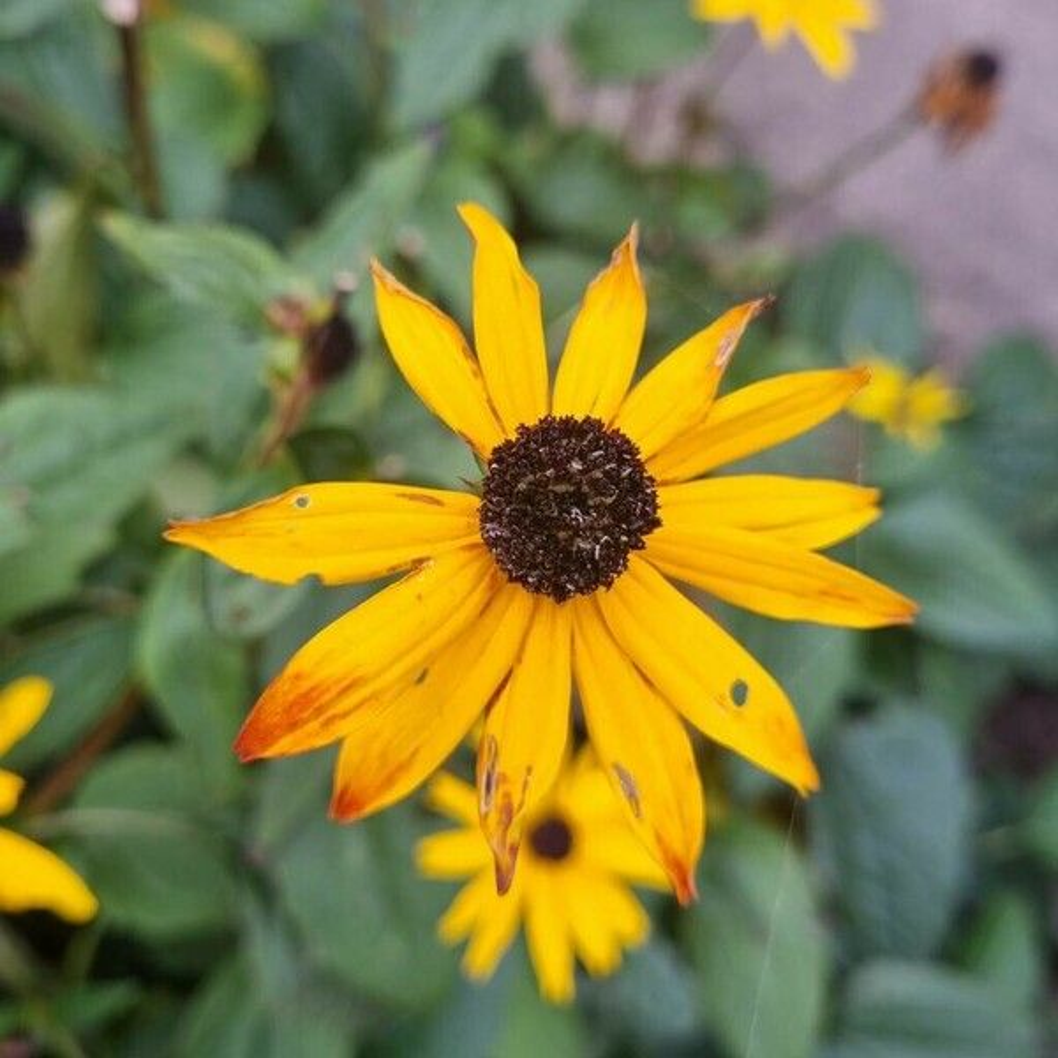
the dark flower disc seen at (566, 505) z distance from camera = 8.0 inches.
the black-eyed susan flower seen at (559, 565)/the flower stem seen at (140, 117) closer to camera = The black-eyed susan flower.
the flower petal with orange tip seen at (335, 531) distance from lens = 7.7 inches.
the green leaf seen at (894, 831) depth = 14.8 inches.
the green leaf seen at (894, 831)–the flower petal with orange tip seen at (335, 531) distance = 8.0 inches.
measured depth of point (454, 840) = 12.5 inches.
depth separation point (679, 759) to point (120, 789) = 4.7 inches.
